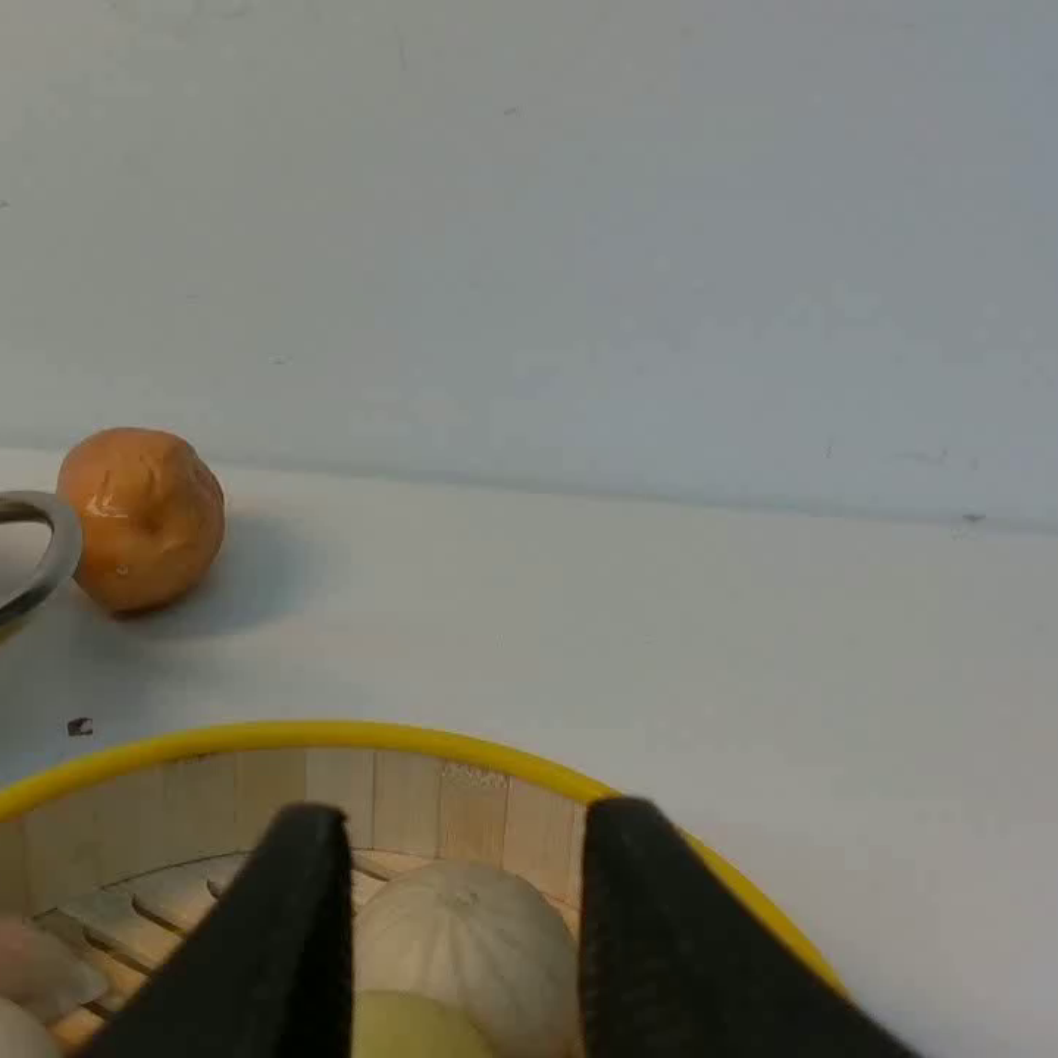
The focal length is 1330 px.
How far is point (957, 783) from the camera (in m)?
0.43
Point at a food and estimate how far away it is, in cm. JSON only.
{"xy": [140, 487], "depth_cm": 47.7}
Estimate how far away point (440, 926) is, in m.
0.29
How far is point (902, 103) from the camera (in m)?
0.51
